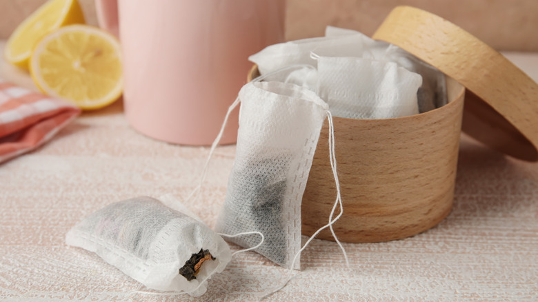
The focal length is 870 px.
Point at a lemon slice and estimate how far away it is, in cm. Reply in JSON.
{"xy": [78, 66], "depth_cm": 51.8}
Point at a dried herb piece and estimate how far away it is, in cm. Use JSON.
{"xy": [195, 264], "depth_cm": 35.6}
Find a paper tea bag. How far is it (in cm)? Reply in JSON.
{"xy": [272, 167], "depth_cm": 37.5}
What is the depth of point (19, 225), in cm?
40.5
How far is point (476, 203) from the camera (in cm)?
43.5
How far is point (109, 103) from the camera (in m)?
0.525
